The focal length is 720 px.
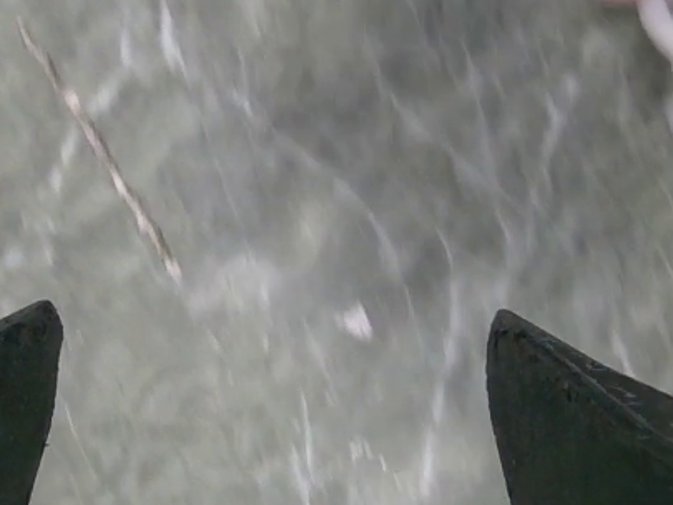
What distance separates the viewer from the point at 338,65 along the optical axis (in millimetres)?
236

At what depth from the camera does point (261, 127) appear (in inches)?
9.55

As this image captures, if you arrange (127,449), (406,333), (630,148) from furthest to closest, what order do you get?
(127,449) > (406,333) > (630,148)

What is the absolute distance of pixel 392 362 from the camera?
256 mm

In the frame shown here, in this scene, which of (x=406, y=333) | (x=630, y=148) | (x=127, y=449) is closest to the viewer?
(x=630, y=148)

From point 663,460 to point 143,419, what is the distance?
226mm

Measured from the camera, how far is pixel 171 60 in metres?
0.241

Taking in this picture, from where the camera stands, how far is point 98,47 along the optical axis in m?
0.242

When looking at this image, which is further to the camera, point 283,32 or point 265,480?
point 265,480

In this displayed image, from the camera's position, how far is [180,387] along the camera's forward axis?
0.875ft

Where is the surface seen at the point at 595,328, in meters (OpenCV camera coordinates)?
(0.087, 0.025, 0.246)

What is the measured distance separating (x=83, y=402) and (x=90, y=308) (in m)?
0.038

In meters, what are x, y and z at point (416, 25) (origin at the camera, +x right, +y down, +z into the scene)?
(0.025, -0.073, 0.231)

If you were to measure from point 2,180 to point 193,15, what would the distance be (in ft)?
0.306

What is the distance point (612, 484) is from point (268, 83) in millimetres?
181

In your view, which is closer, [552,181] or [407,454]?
[552,181]

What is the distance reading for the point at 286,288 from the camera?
25.4 centimetres

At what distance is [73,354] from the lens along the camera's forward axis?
0.880 ft

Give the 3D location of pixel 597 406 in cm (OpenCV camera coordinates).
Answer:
(3.4, 2.0, 9.4)

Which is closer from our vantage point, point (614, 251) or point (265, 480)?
point (614, 251)

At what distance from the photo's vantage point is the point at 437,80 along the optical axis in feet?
0.767

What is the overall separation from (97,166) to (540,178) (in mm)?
153

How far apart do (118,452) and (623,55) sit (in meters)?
0.228
